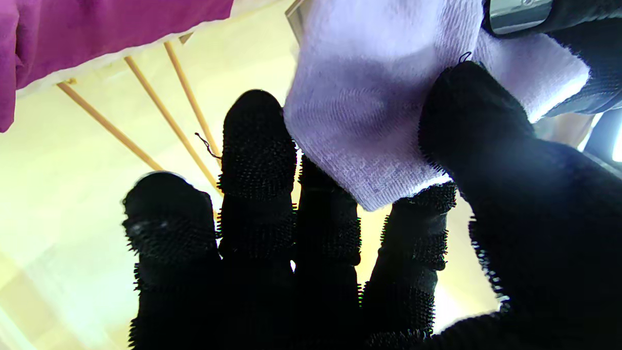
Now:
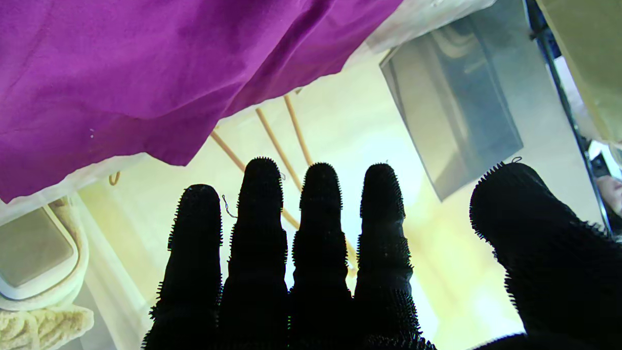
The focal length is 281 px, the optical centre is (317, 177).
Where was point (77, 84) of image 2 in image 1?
out of view
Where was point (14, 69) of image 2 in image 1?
out of view
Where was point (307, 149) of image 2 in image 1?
[200, 110]
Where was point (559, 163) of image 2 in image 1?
hidden
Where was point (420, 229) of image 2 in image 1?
hidden
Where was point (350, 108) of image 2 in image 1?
[251, 63]
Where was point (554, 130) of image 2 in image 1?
hidden
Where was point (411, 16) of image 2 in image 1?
out of view
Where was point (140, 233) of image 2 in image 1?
out of view
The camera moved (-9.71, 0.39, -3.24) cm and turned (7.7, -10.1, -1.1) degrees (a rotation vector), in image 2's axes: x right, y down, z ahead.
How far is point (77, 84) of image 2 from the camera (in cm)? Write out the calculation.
Match in image 1: out of view, so can't triangulate
Depth ≈ 17.9 cm
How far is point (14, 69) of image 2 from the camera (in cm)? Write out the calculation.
Match in image 1: out of view, so can't triangulate
Depth ≈ 13.3 cm
